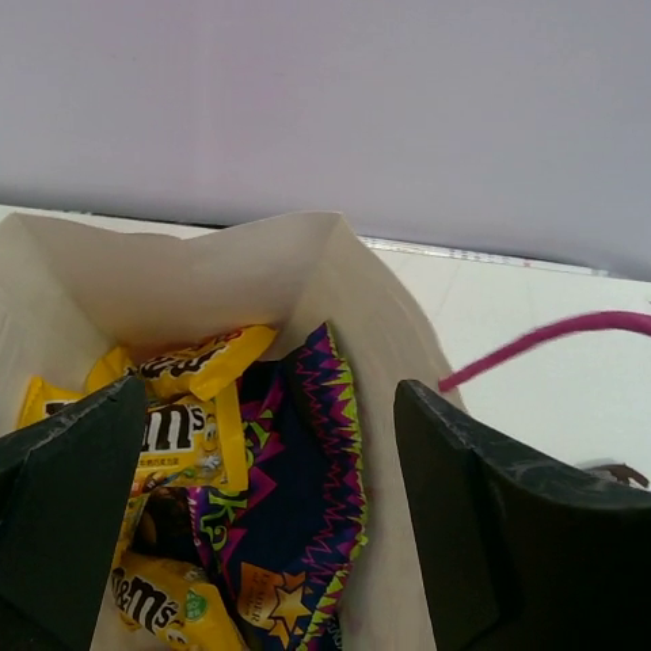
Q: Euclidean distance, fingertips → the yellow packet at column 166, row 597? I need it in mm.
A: Roughly 202 mm
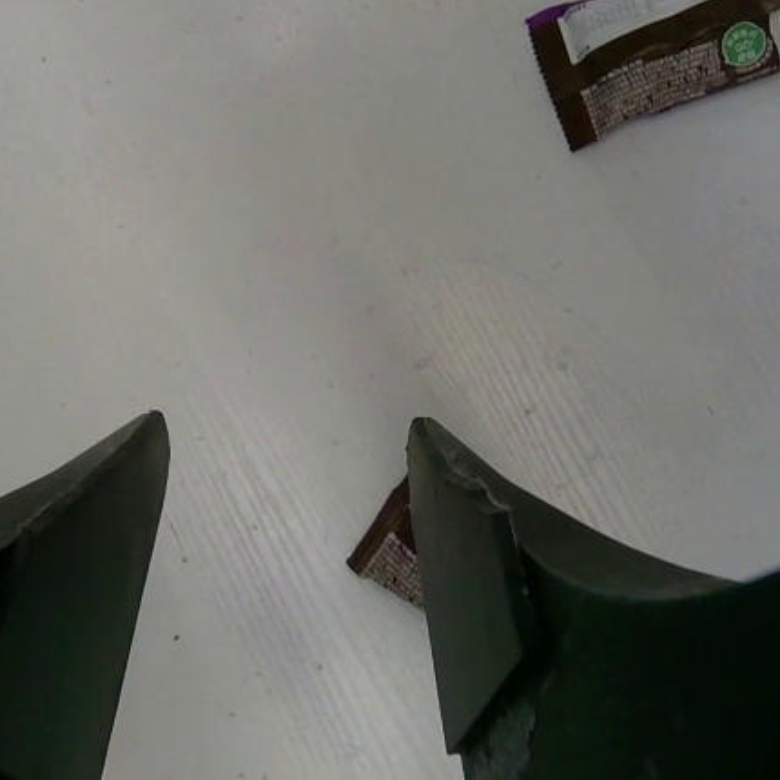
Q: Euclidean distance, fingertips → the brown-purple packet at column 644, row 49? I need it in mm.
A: Roughly 228 mm
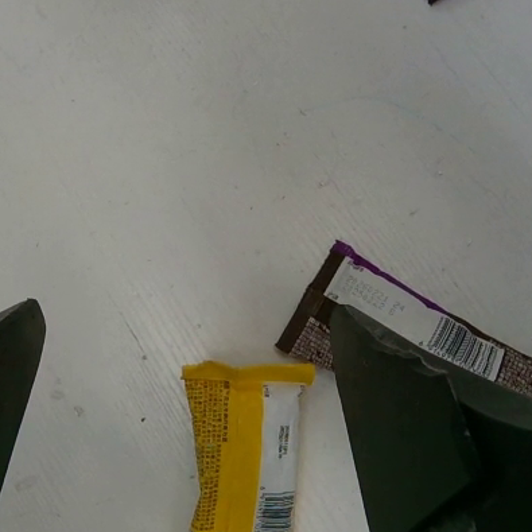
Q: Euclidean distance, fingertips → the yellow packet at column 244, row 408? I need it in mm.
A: Roughly 114 mm
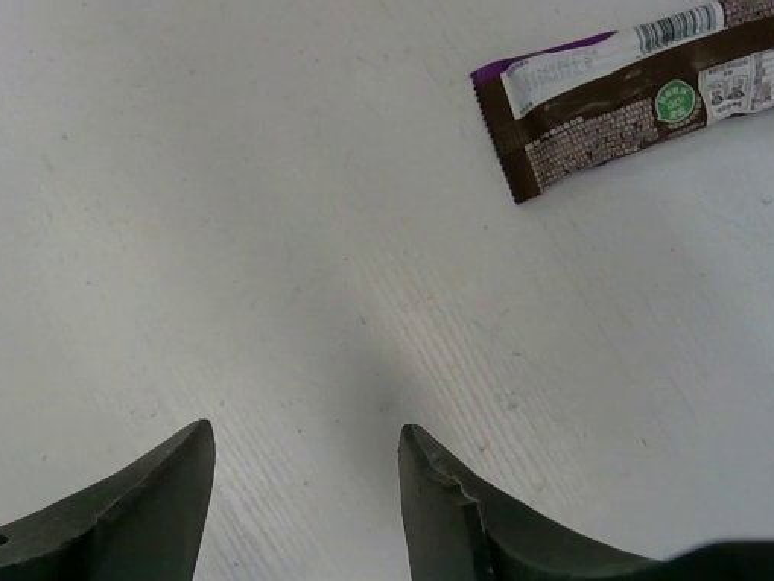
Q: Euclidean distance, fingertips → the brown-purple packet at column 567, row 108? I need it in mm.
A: Roughly 188 mm
